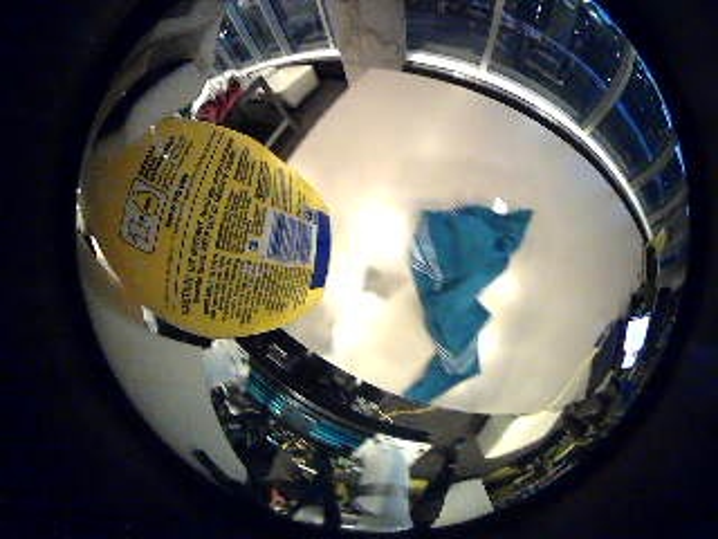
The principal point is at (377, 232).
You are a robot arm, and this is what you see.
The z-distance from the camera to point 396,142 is 17.0 inches.
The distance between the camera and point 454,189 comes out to 15.1 inches.
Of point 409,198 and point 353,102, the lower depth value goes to point 409,198.
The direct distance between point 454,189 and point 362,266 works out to 10.9 inches.
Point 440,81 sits 19.3 inches from the camera.
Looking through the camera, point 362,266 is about 14.0 inches away.
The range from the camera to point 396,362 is 11.5 inches.
